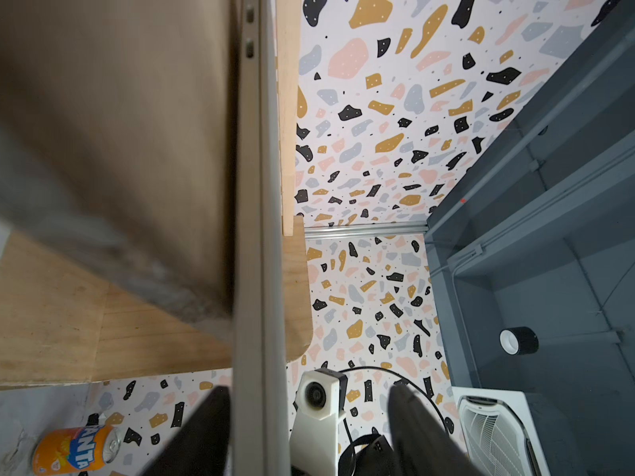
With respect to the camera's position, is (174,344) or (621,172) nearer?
(174,344)

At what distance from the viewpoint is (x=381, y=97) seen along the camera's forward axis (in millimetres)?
459

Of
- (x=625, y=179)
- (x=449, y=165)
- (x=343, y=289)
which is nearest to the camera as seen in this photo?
(x=449, y=165)

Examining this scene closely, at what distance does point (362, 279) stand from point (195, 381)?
52.7 cm

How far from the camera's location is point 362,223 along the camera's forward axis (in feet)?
2.756

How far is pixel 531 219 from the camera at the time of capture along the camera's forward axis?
1.954 metres

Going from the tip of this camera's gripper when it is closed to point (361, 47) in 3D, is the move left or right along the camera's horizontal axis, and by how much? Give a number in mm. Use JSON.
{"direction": "right", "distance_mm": 64}

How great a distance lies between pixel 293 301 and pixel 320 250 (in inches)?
19.25

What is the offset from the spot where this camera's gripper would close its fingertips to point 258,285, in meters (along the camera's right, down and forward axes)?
(-0.013, -0.042, -0.029)

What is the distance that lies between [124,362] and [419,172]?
2.137 ft

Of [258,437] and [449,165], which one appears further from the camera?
[449,165]

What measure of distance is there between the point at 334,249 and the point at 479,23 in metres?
0.588

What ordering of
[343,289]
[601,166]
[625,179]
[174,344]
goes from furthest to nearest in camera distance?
[601,166] > [625,179] > [343,289] > [174,344]

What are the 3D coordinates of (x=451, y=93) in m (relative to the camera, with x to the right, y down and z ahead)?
(0.228, -0.232, 0.469)

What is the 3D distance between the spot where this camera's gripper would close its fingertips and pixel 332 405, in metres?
0.144

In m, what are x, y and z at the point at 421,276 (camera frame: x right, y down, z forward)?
(0.335, 0.119, 0.863)

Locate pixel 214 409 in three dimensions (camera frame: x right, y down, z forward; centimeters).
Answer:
(-3.0, 4.7, 7.6)

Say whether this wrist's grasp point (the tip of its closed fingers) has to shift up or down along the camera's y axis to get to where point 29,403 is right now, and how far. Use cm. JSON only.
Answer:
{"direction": "down", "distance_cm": 21.0}

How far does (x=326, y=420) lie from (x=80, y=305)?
29.4cm

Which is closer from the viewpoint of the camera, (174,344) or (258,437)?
(258,437)

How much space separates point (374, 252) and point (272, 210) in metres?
0.819

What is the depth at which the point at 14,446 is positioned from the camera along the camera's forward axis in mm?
406

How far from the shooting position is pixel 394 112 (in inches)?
19.22

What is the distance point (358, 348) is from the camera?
76.1cm

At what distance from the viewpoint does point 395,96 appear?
1.512 ft

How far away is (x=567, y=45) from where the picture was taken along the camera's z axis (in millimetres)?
425

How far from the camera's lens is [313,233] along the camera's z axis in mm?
839
